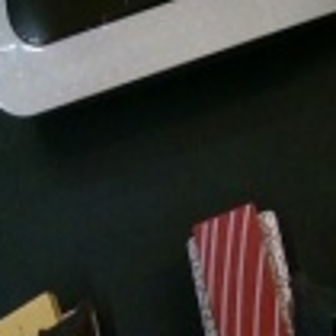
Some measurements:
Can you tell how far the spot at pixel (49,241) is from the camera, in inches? 9.3 in.
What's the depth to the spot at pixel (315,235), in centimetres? Estimated at 22.6 cm.
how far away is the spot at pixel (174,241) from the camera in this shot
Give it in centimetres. It's roughly 23.0 cm from the lens.
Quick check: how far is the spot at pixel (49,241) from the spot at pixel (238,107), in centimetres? Looks like 10.0 cm.
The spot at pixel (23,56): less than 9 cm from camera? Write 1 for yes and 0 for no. 0
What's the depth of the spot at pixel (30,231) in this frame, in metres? The depth is 0.237 m.
